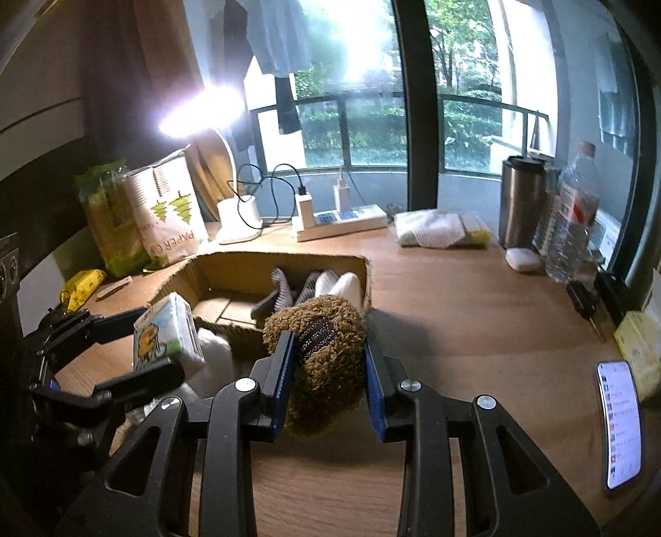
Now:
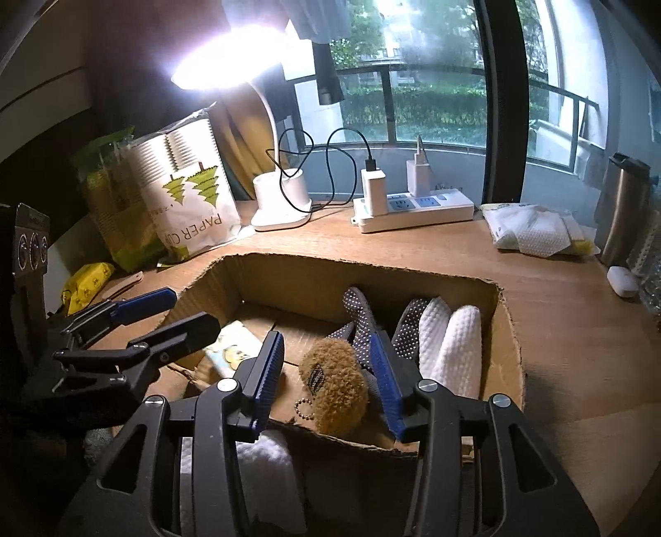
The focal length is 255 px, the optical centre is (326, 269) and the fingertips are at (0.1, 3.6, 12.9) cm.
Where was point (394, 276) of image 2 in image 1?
[301, 259]
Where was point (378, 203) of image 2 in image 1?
[307, 219]
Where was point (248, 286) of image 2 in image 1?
[213, 276]
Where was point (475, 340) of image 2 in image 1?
[351, 293]
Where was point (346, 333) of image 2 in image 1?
[271, 298]
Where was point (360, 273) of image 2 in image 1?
[280, 259]
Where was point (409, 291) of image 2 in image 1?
[310, 267]
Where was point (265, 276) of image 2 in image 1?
[223, 267]
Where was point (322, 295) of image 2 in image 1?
[258, 277]
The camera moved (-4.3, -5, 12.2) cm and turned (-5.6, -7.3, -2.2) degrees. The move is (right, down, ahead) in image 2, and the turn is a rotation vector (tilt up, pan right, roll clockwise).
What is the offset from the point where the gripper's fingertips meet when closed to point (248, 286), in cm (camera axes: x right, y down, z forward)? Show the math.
Same point in image 1: (213, 276)
Lens distortion: small
Without the rotation = (213, 276) rotated by (5.6, 7.3, 2.2) degrees = (250, 248)
Shift in y = 248 - 286 = -38 px
Pixels from centre = 248 - 269 = -21 px
Depth = (focal length * move down - pixels from centre * move ahead) / shift = (255 * (-5) - (-21) * 12.2) / (-38) = (-1275 - (-256.2)) / (-38) = -1018.8 / (-38) = 26.8 cm
Right of the camera ≈ -8.5 cm
Down from the camera ≈ 1.8 cm
From the fingertips = (right, down, depth) - fingertips = (-8.5, 1.8, 26.8) - (0.1, 3.6, 12.9) = (-8.6, -1.8, 13.9) cm
If I closed now, would that point be between the fingertips? no
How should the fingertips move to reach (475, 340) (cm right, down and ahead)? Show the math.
Same point in image 1: (351, 293)
Lens distortion: too large to triangulate
Depth by eye ≈ 15.3 cm
Right of the camera ≈ 10.5 cm
Down from the camera ≈ 5.0 cm
From the fingertips = (right, down, depth) - fingertips = (10.5, 5.0, 15.3) - (0.1, 3.6, 12.9) = (10.4, 1.4, 2.4) cm
If I closed now, would that point be between the fingertips? no
